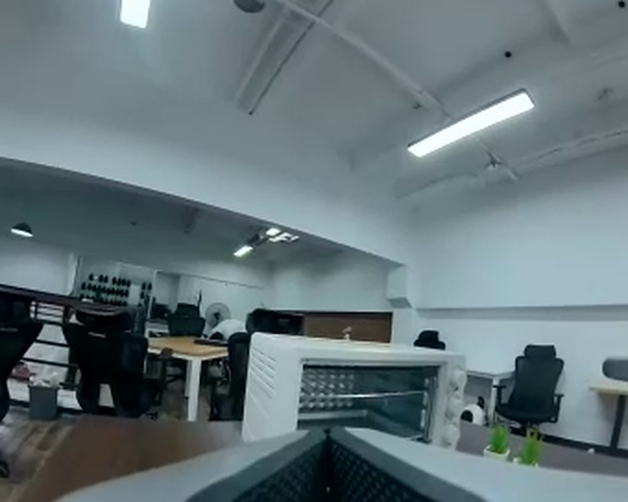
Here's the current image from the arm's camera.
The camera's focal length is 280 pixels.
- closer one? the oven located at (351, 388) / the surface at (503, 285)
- the oven located at (351, 388)
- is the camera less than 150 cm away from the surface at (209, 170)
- no
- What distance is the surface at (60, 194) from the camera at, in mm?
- about 3364 mm
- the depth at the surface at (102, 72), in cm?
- about 219.5 cm
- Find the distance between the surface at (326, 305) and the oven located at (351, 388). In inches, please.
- about 178.1 in
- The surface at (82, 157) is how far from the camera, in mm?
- about 2103 mm
